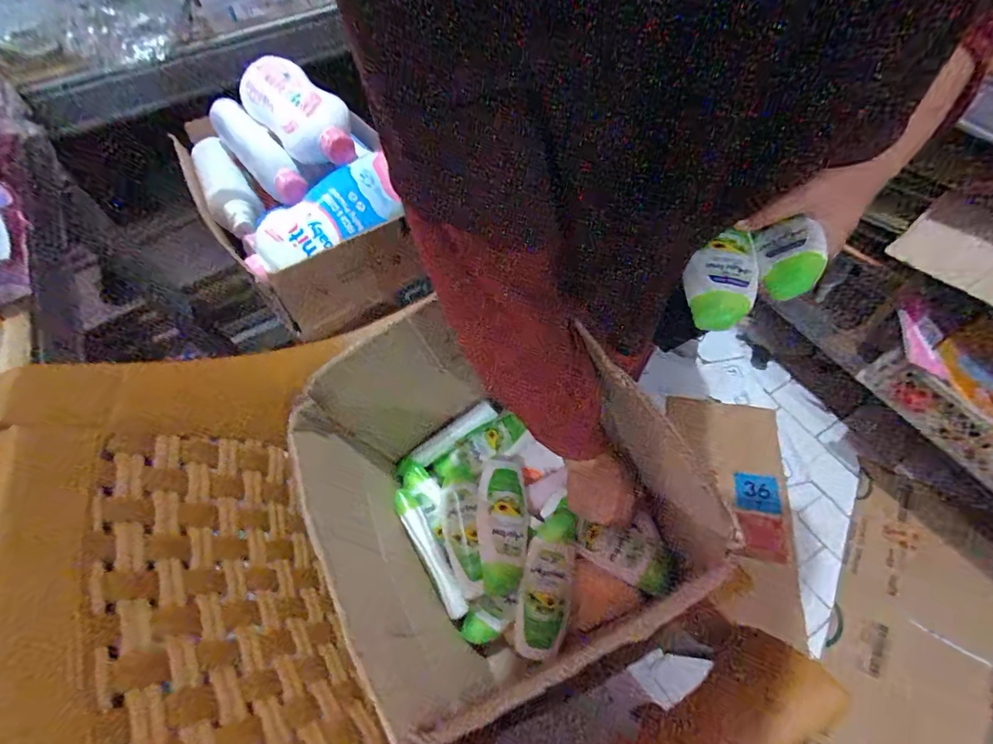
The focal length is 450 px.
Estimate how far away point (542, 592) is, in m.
0.56
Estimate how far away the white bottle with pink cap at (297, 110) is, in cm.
57.8
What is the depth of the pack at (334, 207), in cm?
55.3
